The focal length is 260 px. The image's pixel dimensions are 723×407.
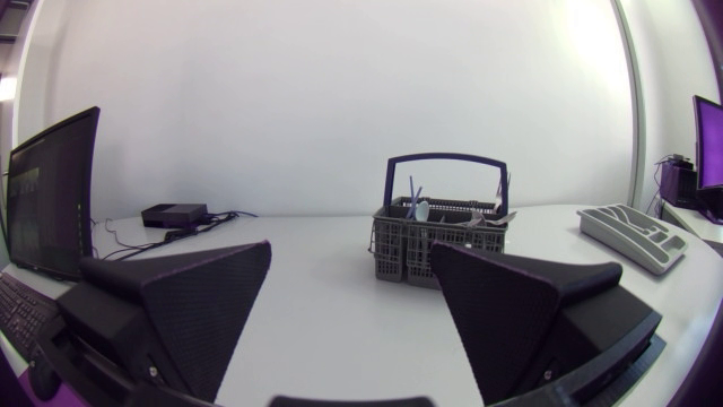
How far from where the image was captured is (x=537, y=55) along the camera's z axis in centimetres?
69.0

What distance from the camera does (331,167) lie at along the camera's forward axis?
793 mm

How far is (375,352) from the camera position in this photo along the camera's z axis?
26.3cm

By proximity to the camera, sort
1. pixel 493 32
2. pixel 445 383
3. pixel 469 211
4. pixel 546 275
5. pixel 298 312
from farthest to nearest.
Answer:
pixel 493 32
pixel 469 211
pixel 298 312
pixel 445 383
pixel 546 275

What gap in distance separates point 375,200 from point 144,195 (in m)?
0.964

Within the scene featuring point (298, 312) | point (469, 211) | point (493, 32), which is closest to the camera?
point (298, 312)

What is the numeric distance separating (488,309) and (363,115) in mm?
740

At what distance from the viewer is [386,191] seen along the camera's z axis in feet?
1.538

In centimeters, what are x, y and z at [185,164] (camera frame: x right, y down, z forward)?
(-61.1, -7.4, 80.7)

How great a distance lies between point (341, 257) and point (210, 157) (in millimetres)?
597

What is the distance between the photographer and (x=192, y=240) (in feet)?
1.985

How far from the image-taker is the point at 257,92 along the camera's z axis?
75.5cm

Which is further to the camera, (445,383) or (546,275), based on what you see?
(445,383)

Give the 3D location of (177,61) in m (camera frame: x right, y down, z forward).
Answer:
(-0.662, -0.470, 0.734)

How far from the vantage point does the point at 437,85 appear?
73.6cm

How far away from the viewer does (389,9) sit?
2.263 feet

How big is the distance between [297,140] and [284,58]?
10.90 inches

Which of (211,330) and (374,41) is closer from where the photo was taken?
(211,330)

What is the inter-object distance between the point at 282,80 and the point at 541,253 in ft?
2.816

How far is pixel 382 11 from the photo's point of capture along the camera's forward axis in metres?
0.693

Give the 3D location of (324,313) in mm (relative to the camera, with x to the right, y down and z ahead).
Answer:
(-39, 191, 344)

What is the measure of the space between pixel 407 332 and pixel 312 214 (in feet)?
1.881

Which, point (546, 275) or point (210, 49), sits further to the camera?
point (210, 49)
